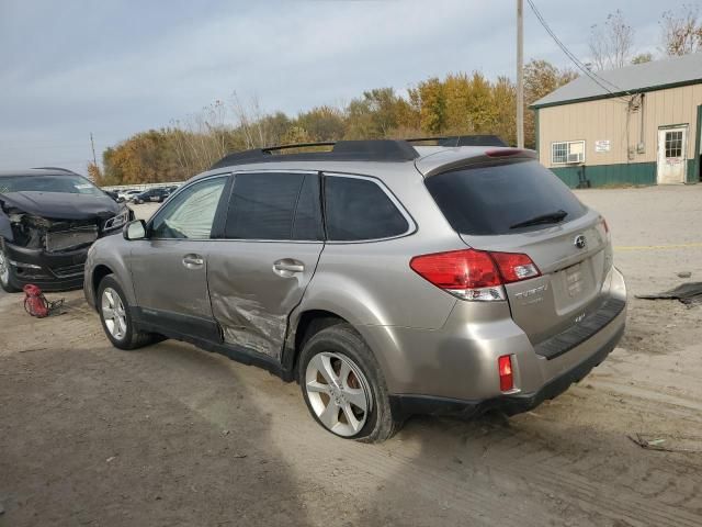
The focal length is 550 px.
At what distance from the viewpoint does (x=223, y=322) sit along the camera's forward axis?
4070 millimetres

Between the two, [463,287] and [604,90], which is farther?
[604,90]

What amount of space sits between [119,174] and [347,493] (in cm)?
7489

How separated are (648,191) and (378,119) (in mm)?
29206

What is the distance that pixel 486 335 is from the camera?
8.89 ft

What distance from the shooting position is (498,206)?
305 centimetres

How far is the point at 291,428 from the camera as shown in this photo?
12.0 ft

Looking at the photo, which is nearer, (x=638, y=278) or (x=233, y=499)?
(x=233, y=499)

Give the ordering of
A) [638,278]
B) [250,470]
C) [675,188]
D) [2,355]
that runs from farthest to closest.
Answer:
[675,188], [638,278], [2,355], [250,470]

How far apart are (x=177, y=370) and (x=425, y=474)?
2645 millimetres

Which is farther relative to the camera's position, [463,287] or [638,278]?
[638,278]

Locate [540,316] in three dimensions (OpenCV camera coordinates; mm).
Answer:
(993, 279, 2877)

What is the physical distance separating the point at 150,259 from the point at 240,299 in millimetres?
1318

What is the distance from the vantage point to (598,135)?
23.1 m

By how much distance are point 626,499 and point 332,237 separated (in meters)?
2.07

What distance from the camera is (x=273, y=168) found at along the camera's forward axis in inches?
152

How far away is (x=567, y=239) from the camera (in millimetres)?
3117

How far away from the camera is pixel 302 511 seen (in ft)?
9.16

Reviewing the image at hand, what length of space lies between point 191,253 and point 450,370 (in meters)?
2.35

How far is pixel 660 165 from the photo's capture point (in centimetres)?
2158

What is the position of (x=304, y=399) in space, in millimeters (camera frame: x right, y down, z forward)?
(-314, 913, 3691)

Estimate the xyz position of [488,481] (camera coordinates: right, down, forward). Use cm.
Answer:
(73, 116, 292)

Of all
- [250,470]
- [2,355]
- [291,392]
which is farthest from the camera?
[2,355]
